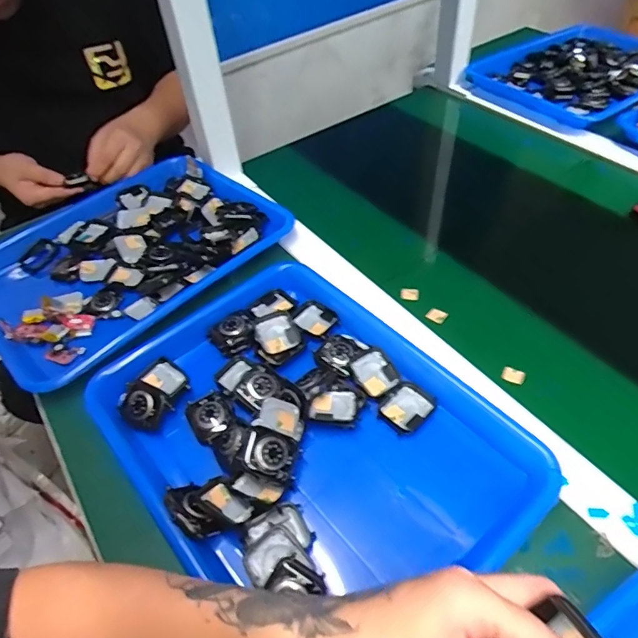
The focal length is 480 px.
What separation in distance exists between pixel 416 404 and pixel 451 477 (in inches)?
2.60

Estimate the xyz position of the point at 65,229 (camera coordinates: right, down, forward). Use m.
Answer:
(-0.311, -0.110, 0.592)

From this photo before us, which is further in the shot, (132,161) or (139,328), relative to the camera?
(132,161)

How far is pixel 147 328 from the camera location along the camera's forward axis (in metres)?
0.478

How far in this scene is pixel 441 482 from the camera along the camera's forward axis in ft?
1.239

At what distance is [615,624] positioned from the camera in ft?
0.958

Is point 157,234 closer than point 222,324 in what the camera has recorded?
No

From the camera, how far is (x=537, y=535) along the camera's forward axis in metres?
0.354

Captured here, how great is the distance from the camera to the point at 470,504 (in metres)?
0.363

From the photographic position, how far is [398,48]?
4.775ft

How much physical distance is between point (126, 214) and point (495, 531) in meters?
0.534

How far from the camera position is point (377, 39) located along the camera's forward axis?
4.458ft

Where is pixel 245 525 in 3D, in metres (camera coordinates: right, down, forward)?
(-0.054, 0.151, 0.351)

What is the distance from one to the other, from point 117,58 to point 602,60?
0.801m

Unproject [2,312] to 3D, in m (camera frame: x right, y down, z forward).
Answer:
(-0.379, -0.007, 0.577)

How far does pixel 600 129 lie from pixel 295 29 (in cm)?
76.9

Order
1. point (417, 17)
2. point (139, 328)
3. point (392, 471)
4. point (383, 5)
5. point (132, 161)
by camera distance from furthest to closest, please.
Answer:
point (417, 17) > point (383, 5) > point (132, 161) > point (139, 328) > point (392, 471)

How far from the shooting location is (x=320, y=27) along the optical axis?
118.2 cm

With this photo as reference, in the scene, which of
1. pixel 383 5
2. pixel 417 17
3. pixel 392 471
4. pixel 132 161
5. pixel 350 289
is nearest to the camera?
pixel 392 471

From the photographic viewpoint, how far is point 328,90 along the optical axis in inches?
54.07

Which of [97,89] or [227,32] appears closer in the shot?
[97,89]

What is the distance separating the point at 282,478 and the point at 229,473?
44 millimetres

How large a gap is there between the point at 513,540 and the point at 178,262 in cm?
40.4
